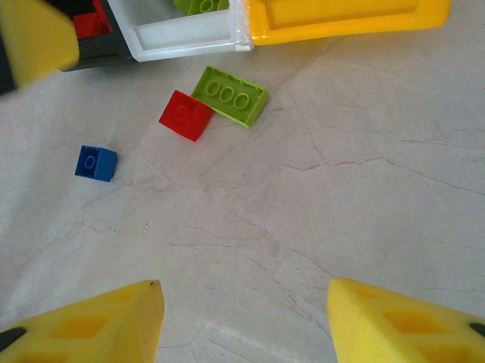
To close the horizontal gap between the red brick seen at (186, 115) and the gripper by moving only the red brick seen at (186, 115), should it be shifted right or left?
Answer:
right
Would pushing the blue brick seen at (95, 163) toward the lime brick seen at (229, 95) send it rightward in this image?
Answer:
yes
Suppose a coordinate system puts the lime brick seen at (229, 95) at a higher x than the blue brick seen at (95, 163). Toward which image side, right or left, does x increase?
Answer:
right
